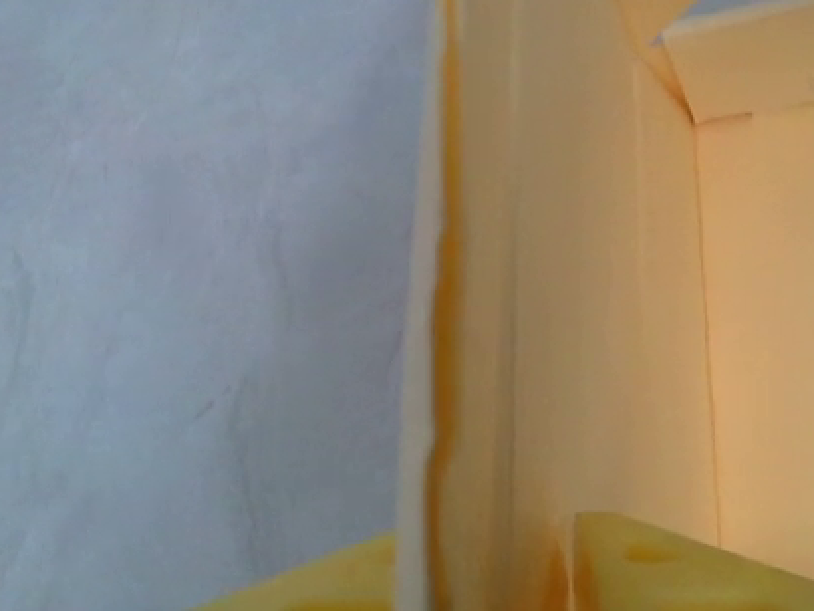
Q1. What is the separation between the fingertips and the paper box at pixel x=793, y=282? (in inches)
A1. Roughly 5.4 inches.

